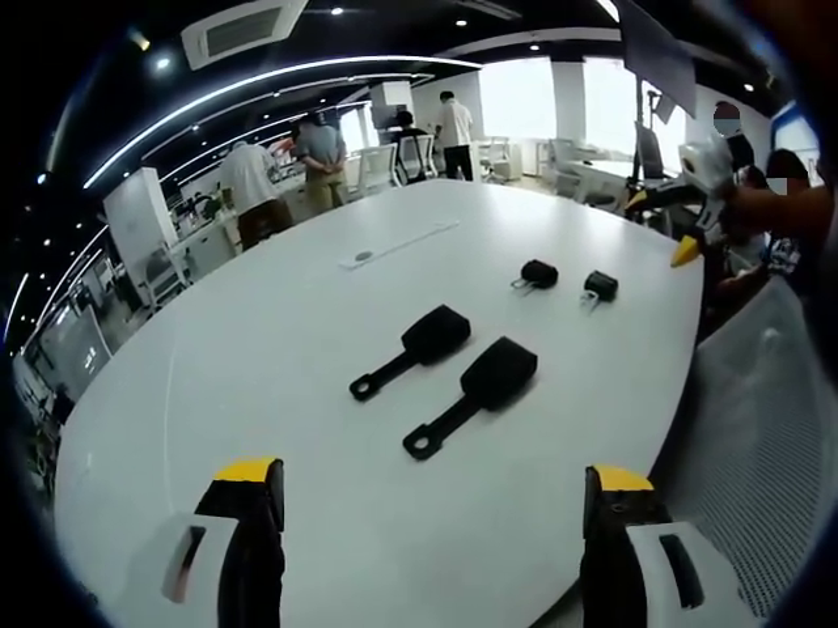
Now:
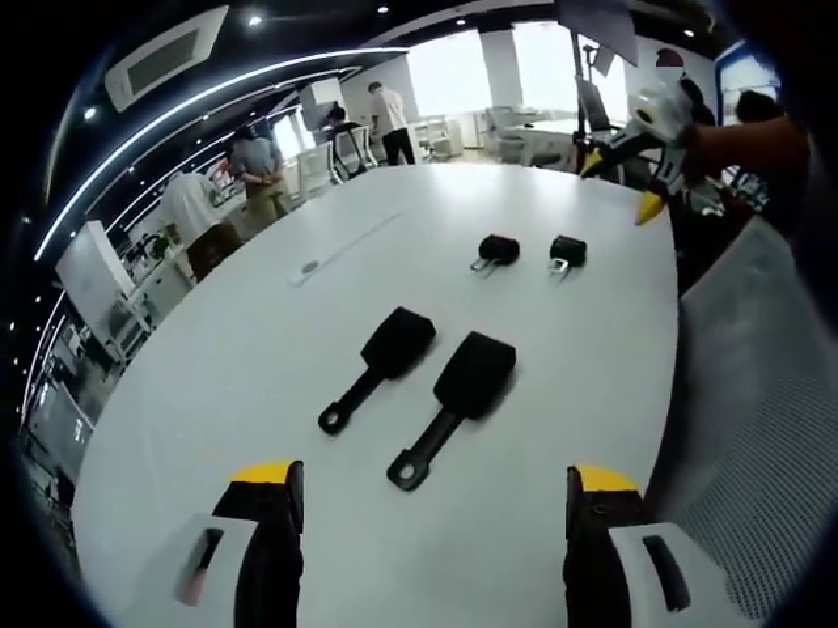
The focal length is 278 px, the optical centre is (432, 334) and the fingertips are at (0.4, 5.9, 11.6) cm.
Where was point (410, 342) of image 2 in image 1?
[447, 336]
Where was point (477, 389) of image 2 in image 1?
[498, 385]
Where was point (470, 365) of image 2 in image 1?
[496, 364]
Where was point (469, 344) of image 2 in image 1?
[498, 346]
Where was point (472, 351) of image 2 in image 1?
[499, 352]
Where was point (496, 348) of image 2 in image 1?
[522, 354]
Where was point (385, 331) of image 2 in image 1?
[426, 323]
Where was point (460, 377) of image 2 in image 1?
[485, 373]
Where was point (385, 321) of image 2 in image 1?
[428, 314]
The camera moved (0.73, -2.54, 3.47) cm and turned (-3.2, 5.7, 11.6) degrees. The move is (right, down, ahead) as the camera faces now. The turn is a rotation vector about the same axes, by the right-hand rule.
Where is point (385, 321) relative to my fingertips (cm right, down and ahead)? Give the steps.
Match in image 1: (428, 314)
Lens distortion: small
Corrected for the turn = (428, 314) rotated by (3.2, -5.7, -11.6) degrees = (395, 302)
Disparity in y = 302 - 321 = -19 px
Pixels from centre = 302 - 334 = -32 px
Depth = (focal length × move down - pixels from centre × move ahead) / disparity = (278 × (-2.54) - (-32) × 3.47) / (-19) = (-706.12 - (-111.04)) / (-19) = -595.08 / (-19) = 31.3 cm
Right of the camera = (x - centre x) × depth / focal length = (385 - 432) × 31.3 / 278 = -5.3 cm
Down from the camera = (y - centre y) × depth / focal length = (321 - 334) × 31.3 / 278 = -1.5 cm
Offset = (right, down, depth) - fingertips = (-5.3, -1.5, 31.3) - (0.4, 5.9, 11.6) = (-5.7, -7.4, 19.7) cm
Would closing now pinch that exact spot? no
